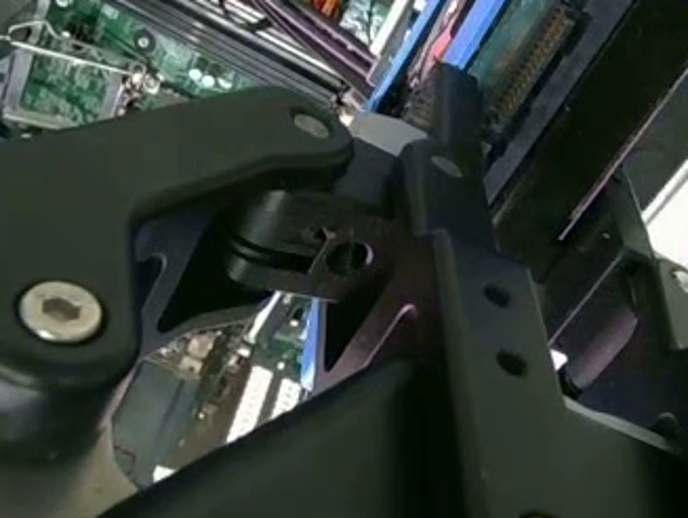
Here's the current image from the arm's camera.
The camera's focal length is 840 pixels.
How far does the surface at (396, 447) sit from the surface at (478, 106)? 0.076m
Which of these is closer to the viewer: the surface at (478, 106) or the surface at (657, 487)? The surface at (657, 487)
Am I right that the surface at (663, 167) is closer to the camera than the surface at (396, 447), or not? No
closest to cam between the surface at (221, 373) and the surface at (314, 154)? The surface at (314, 154)
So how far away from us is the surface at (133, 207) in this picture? 0.085m
